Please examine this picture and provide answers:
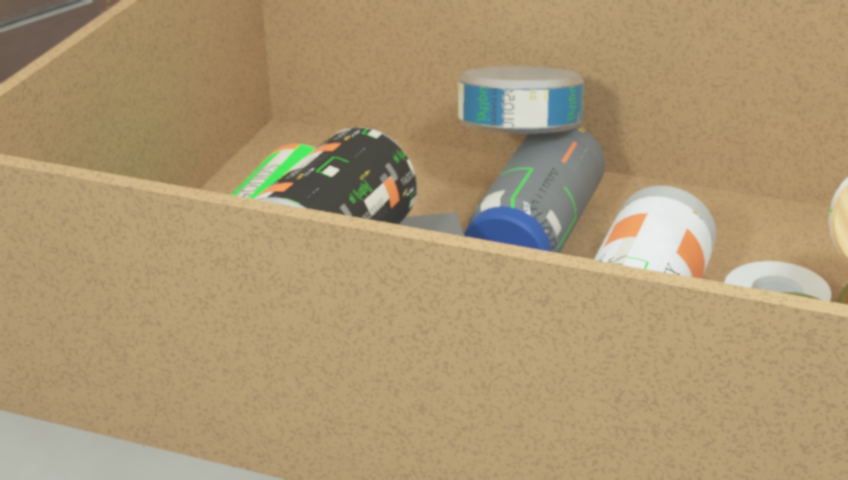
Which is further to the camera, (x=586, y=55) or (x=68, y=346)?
(x=586, y=55)

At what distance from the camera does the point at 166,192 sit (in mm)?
731

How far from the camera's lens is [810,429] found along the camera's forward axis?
66.1 cm

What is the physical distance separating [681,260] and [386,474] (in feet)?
0.760

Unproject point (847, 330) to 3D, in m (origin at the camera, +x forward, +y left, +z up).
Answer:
(0.628, -0.182, -0.039)

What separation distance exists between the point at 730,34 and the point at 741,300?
40.0 cm

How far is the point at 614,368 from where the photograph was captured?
0.683m

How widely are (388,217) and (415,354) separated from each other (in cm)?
13.1

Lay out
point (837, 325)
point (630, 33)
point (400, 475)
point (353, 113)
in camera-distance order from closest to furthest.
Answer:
1. point (837, 325)
2. point (400, 475)
3. point (630, 33)
4. point (353, 113)

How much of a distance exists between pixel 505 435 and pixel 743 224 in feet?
1.173

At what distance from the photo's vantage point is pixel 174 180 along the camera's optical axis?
1039mm

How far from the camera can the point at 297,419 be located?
0.775 metres

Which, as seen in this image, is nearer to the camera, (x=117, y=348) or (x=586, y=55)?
(x=117, y=348)

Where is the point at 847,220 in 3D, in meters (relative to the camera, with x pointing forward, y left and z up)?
(0.734, -0.212, 0.010)

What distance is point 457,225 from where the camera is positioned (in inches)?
35.30

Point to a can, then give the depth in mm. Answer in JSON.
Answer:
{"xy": [520, 99], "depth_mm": 960}

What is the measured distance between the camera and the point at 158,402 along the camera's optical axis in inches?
31.80

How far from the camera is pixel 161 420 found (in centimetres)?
81.4
